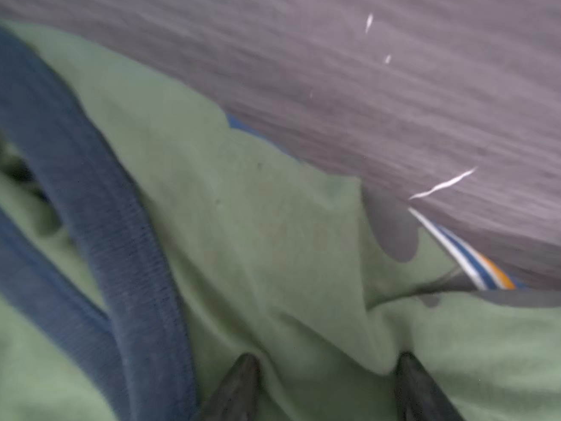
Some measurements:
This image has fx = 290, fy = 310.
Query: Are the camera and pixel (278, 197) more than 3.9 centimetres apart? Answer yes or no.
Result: Yes.
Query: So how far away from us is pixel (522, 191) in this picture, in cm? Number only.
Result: 8.8
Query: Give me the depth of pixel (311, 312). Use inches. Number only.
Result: 3.6
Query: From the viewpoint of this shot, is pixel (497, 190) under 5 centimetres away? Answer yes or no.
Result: No.
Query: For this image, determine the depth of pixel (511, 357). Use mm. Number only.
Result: 85
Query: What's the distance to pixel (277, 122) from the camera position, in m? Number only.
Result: 0.094
